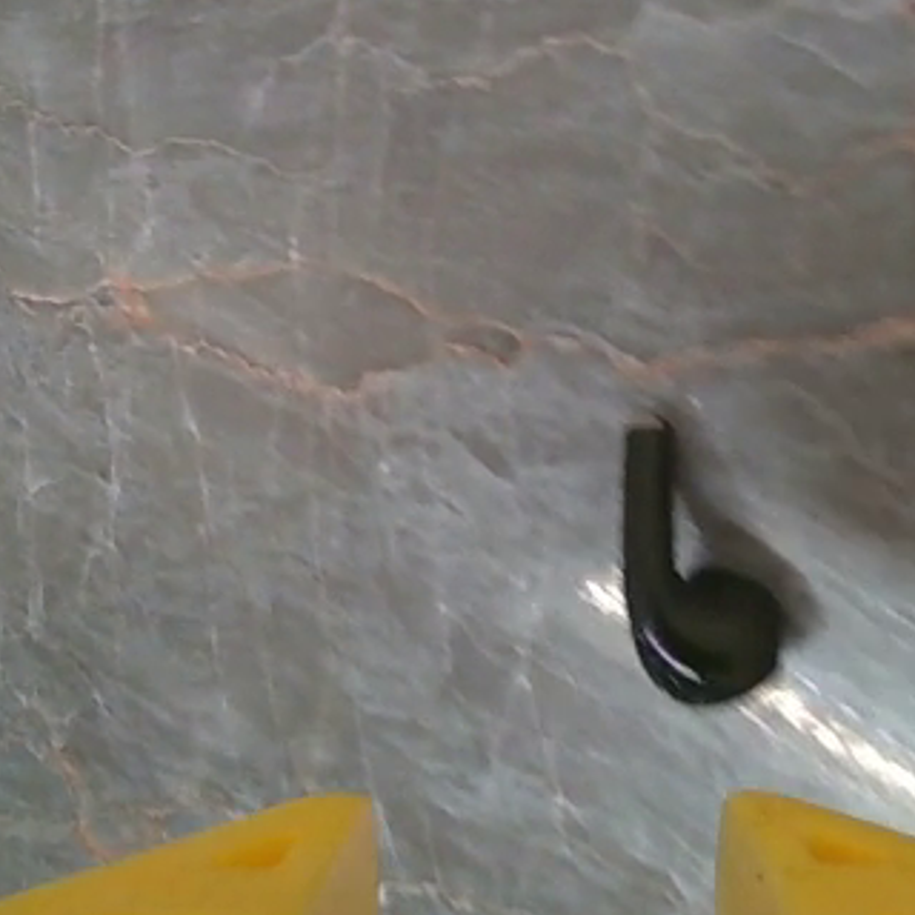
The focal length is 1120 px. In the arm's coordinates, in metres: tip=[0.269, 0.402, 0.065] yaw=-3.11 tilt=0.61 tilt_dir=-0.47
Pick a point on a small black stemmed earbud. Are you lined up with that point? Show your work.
Small black stemmed earbud: pixel (696, 604)
Going straight down, the gripper lands at: (715, 692)
Error right in the image ≈ -0.003 m
Error up in the image ≈ 0.009 m
Image right, in the arm's axes = (cos(yaw), sin(yaw)) = (cos(-3.11), sin(-3.11)) = (-1.000, -0.032)
Image up, in the arm's axes = (-sin(yaw), cos(yaw)) = (0.032, -1.000)
Move = error right × image right + error up × image up = -0.003 × (-1.000, -0.032) + 0.009 × (0.032, -1.000) = (0.003, -0.009) m
New position = tip + move = (0.269, 0.402) + (0.003, -0.009) = (0.272, 0.393) m
Length of the move = √(0.003² + (-0.009)²) = 0.009 m
Lined up (within 0.02 m)? 0.009 < 0.02, so yes
